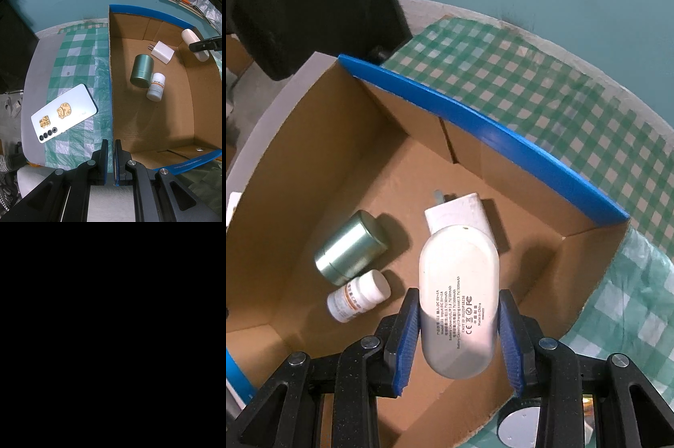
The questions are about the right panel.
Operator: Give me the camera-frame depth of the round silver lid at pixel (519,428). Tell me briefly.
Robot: Around 17.2 centimetres.
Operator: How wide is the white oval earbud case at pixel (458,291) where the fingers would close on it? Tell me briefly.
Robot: I'd estimate 3.4 centimetres.
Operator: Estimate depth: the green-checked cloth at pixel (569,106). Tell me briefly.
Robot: Depth: 54.6 centimetres.
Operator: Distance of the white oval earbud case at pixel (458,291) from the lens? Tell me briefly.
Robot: 10.3 centimetres.
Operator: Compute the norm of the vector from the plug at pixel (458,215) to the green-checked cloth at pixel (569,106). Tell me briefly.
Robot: Approximately 55.5 centimetres.
